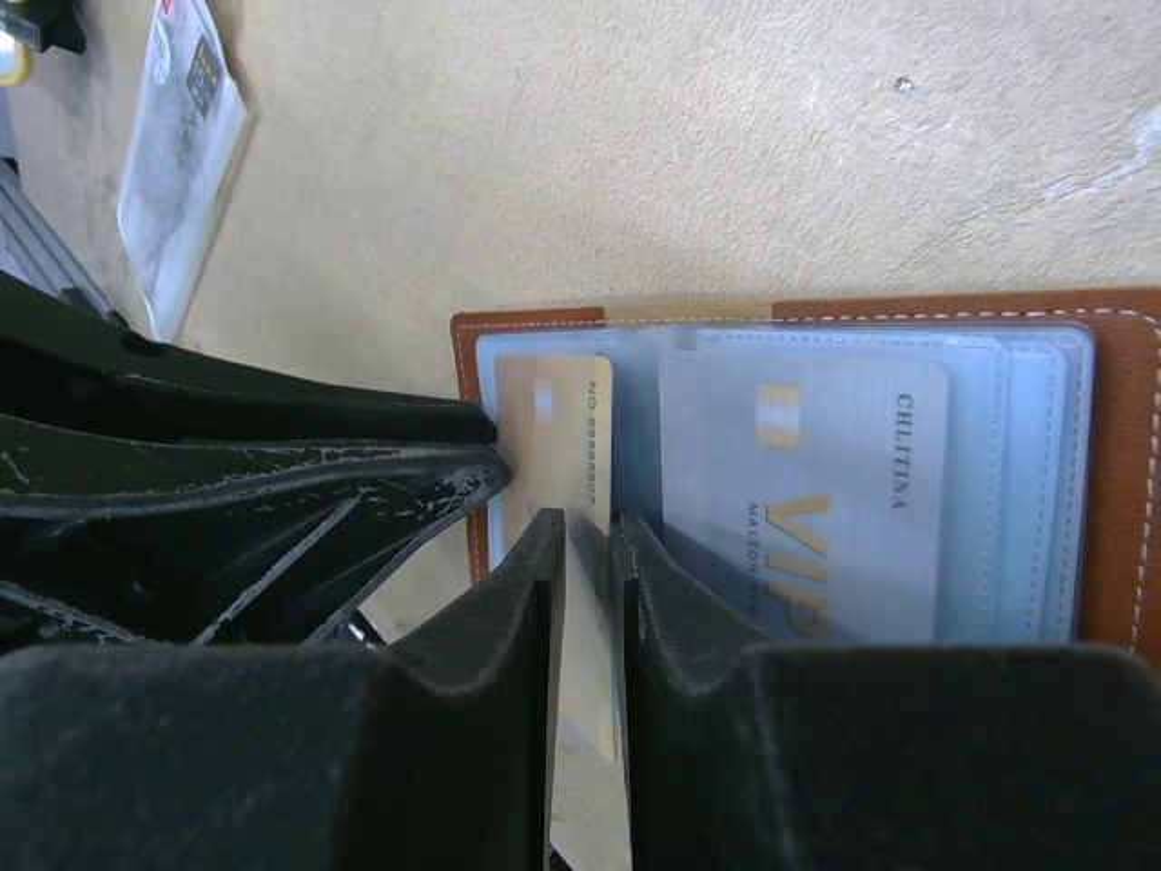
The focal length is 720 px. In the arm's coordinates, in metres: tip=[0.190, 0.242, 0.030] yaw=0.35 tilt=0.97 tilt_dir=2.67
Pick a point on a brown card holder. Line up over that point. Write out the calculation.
Brown card holder: at (1121, 548)
Going straight down, the gripper lands at: (592, 518)
Error right in the picture ≈ 0.088 m
Error up in the picture ≈ 0.014 m (as if seen from straight overhead; perspective puts the point's pixel below the landing spot)
Picture right, in the arm's axes = (cos(yaw), sin(yaw)) = (cos(0.35), sin(0.35)) = (0.939, 0.343)
Picture up, in the arm's axes = (-sin(yaw), cos(yaw)) = (-0.343, 0.939)
Move = error right × picture right + error up × picture up = 0.088 × (0.939, 0.343) + 0.014 × (-0.343, 0.939) = (0.078, 0.043) m
Target = tip + move = (0.190, 0.242) + (0.078, 0.043) = (0.268, 0.285) m
Length of the move = √(0.078² + 0.043²) = 0.089 m
Already lined up (within 0.02 m)? 0.089 ≥ 0.02, so no
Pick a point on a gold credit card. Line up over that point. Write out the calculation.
Gold credit card: at (554, 403)
Going straight down, the gripper lands at: (592, 518)
Error right in the picture ≈ -0.014 m
Error up in the picture ≈ 0.023 m
Picture right, in the arm's axes = (cos(yaw), sin(yaw)) = (cos(0.35), sin(0.35)) = (0.939, 0.343)
Picture up, in the arm's axes = (-sin(yaw), cos(yaw)) = (-0.343, 0.939)
Move = error right × picture right + error up × picture up = -0.014 × (0.939, 0.343) + 0.023 × (-0.343, 0.939) = (-0.021, 0.017) m
Target = tip + move = (0.190, 0.242) + (-0.021, 0.017) = (0.169, 0.259) m
Length of the move = √((-0.021)² + 0.017²) = 0.027 m
Already lined up (within 0.02 m)? 0.027 ≥ 0.02, so no
